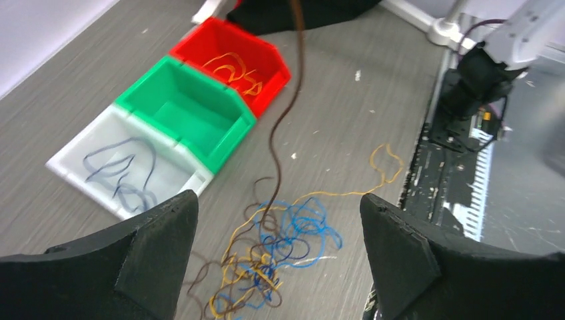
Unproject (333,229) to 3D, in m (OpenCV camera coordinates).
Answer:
(0.080, 0.105, 0.452)

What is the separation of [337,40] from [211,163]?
16.01 inches

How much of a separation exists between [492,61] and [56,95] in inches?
29.08

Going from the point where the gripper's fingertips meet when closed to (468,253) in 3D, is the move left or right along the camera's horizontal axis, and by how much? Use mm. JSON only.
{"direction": "right", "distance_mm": 47}

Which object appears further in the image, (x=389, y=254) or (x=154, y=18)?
(x=154, y=18)

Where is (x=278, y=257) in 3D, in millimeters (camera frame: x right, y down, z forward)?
(-6, 141, 427)

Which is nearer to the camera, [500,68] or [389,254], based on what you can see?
[389,254]

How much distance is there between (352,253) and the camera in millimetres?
437

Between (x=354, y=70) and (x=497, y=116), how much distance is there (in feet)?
0.98

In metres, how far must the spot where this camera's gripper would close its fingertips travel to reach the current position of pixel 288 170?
0.34

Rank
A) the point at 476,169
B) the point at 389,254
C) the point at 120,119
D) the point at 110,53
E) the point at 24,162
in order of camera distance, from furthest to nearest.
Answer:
the point at 110,53 > the point at 476,169 > the point at 24,162 > the point at 120,119 > the point at 389,254

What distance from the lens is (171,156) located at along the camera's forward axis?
1.447 feet

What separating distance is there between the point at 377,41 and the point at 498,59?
0.887ft

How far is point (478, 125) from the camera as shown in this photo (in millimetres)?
560

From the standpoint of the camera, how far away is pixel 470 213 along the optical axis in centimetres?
47.7

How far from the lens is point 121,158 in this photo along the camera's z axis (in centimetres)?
46.2

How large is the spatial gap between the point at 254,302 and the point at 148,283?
340 mm

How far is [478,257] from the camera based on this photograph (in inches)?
2.48

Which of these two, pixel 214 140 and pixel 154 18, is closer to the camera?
pixel 214 140

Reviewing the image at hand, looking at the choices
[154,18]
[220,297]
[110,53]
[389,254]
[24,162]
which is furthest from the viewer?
[154,18]

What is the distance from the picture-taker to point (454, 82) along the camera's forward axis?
589 millimetres

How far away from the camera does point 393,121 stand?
0.55 metres

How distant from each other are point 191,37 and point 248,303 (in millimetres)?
441

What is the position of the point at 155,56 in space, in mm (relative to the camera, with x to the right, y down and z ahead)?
(-256, -213, 578)

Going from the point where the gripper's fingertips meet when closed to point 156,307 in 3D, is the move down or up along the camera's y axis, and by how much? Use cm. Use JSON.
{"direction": "down", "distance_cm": 3.4}

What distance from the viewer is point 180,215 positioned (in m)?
0.12

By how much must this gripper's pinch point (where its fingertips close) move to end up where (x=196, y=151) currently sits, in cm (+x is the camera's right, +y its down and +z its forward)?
(-12.2, -3.3, 27.1)
